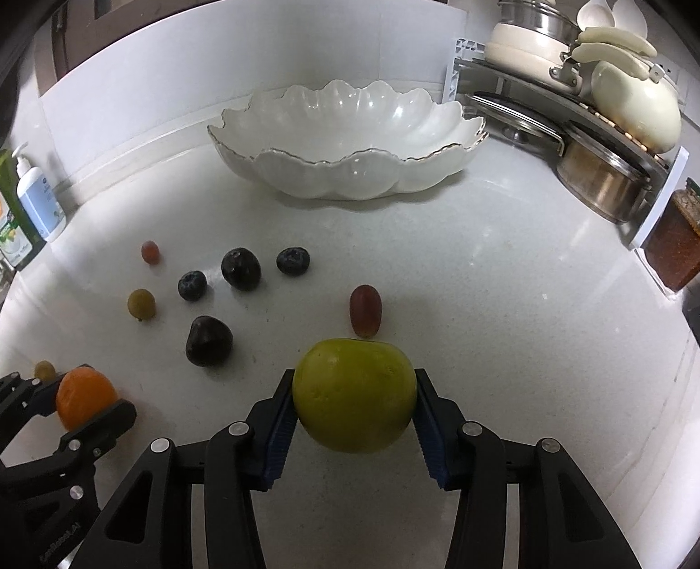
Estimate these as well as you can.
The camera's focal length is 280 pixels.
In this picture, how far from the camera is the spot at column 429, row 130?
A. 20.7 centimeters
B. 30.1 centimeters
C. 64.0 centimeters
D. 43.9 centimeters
B.
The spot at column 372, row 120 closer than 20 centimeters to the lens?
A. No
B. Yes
A.
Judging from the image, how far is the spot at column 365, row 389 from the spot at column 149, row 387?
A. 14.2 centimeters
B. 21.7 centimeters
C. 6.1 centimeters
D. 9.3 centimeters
A.
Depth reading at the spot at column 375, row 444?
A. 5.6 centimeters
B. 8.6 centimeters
B.
